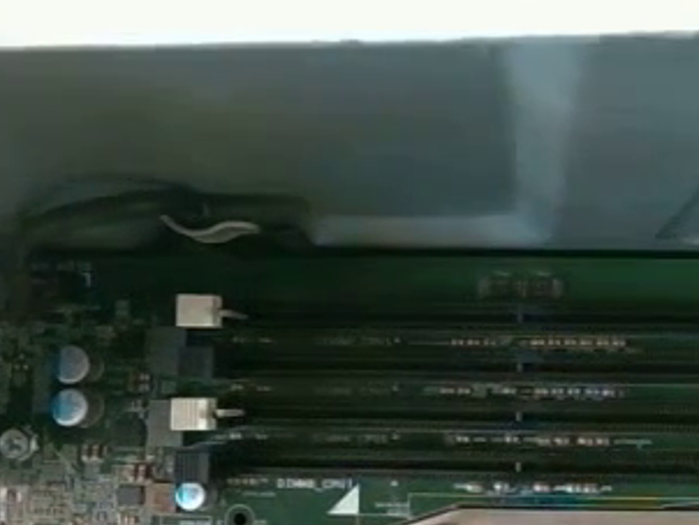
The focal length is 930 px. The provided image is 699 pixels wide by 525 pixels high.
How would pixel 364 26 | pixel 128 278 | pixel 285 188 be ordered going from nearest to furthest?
pixel 364 26 < pixel 285 188 < pixel 128 278

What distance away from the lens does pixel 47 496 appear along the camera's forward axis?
208 millimetres

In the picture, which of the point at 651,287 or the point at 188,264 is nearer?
the point at 651,287

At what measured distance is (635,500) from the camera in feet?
0.594

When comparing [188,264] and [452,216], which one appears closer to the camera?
[452,216]

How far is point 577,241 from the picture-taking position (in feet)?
0.596

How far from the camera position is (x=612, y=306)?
0.187 meters

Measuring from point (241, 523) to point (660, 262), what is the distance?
10.5cm

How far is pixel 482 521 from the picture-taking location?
186 mm

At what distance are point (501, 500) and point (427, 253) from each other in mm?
55

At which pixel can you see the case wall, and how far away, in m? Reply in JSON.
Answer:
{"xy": [443, 144], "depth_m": 0.131}

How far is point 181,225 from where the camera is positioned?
0.600 ft

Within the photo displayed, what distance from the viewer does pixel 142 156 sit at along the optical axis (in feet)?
0.487

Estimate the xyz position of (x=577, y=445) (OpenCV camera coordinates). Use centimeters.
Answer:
(4.7, 3.8, 18.4)

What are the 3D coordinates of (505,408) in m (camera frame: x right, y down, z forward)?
(0.032, 0.030, 0.188)

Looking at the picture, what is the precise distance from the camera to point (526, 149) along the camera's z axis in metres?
0.125

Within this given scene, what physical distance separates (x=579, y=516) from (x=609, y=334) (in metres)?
0.039

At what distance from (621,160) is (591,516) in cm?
9.2
